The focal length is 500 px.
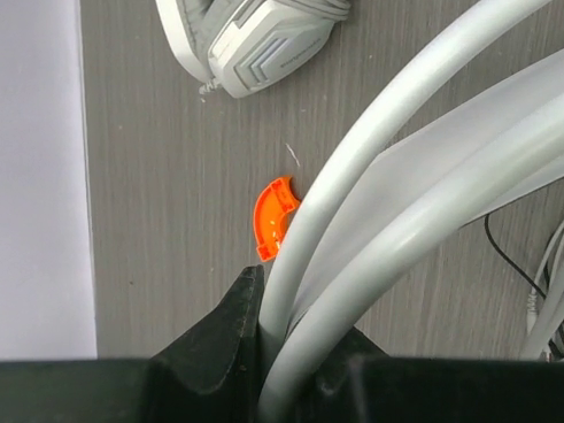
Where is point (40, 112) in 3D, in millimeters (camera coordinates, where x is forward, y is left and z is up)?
(630, 306, 126)

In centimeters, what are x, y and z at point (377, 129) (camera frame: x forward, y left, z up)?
(8.4, -1.6, 1.4)

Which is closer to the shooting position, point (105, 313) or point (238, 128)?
point (238, 128)

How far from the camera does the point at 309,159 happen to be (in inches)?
17.97

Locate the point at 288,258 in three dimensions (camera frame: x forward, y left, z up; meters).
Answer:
(0.096, -0.001, -0.009)

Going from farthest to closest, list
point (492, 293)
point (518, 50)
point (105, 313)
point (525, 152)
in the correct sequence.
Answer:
point (105, 313)
point (492, 293)
point (518, 50)
point (525, 152)

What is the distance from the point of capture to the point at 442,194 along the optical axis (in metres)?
0.071

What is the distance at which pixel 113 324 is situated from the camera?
2.316 feet

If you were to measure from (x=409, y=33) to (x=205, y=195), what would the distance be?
10.77 inches

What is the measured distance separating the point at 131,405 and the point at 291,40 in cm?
35.9

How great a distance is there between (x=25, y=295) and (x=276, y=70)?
0.491 meters

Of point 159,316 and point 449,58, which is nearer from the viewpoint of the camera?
point 449,58

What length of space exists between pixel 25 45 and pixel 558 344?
639mm

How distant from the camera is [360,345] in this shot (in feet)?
0.282

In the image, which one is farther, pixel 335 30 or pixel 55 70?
pixel 55 70

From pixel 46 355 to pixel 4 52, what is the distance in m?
0.412

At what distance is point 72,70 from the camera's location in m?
0.648

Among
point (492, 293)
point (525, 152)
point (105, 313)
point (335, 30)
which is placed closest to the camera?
point (525, 152)

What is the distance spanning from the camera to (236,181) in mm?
514

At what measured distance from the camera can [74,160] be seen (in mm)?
678

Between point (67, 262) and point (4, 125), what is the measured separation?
0.207 metres

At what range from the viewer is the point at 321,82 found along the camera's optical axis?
1.426 feet

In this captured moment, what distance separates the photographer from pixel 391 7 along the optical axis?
0.386 meters
